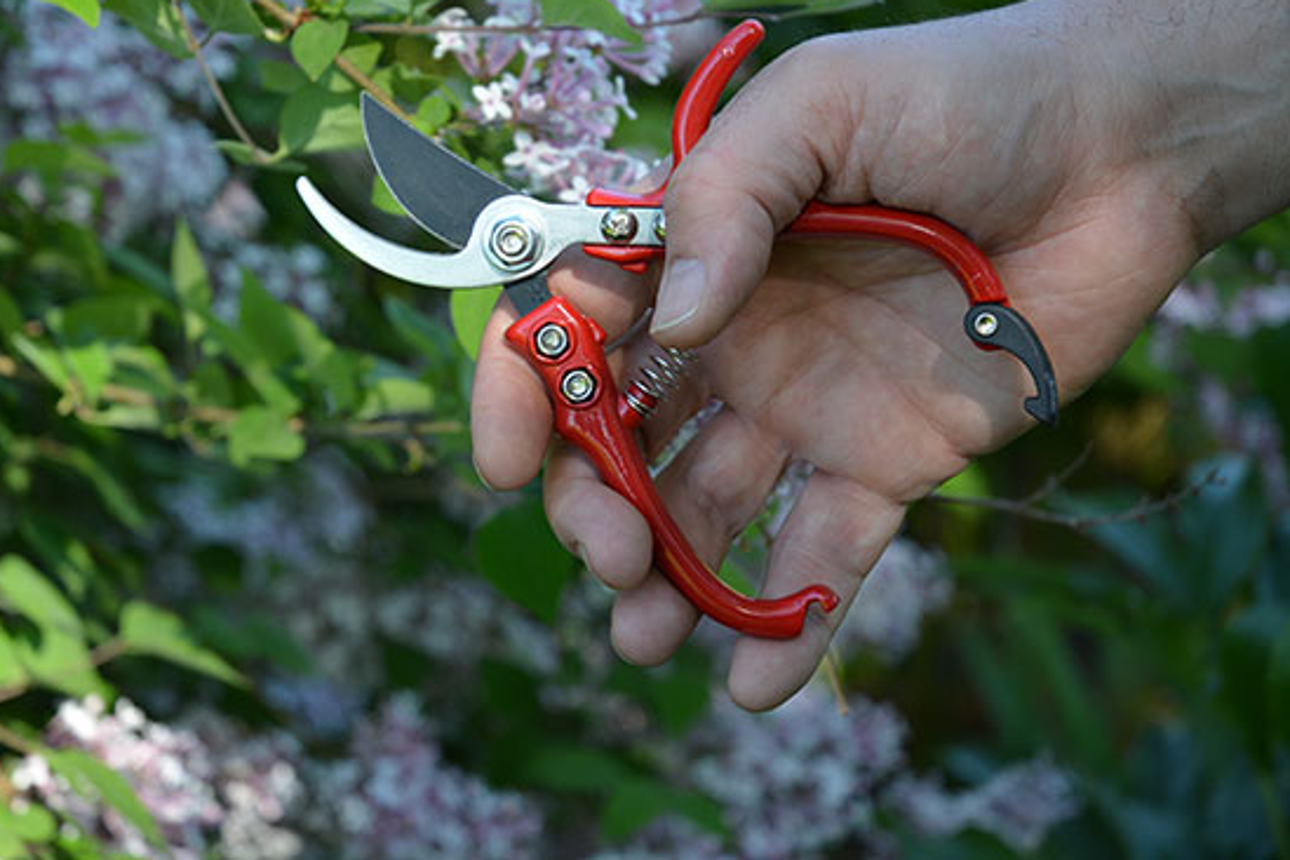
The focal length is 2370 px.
Is distance camera to the red grip seen at (635, 473) smaller than 400 millimeters?
A: Yes B: No
=> B: No
What depth would a depth sensor at the camera report for the pruning shears seen at (635, 240)?
A: 569 millimeters B: 950 millimeters
=> A: 569 millimeters
Compared with the curved red handle seen at (814, 212), is the spot at (308, 365) closer to the camera?
A: Yes B: No
=> B: No
Range to the spot at (821, 447)?
A: 610 millimeters B: 2283 millimeters C: 1180 millimeters
=> A: 610 millimeters
distance from camera to the spot at (1110, 196)?
A: 152 millimeters B: 301 millimeters C: 600 millimeters D: 1193 millimeters
=> C: 600 millimeters
From where this photo was taken, how far away is the spot at (466, 205)?
A: 278 millimeters B: 579 millimeters
=> B: 579 millimeters
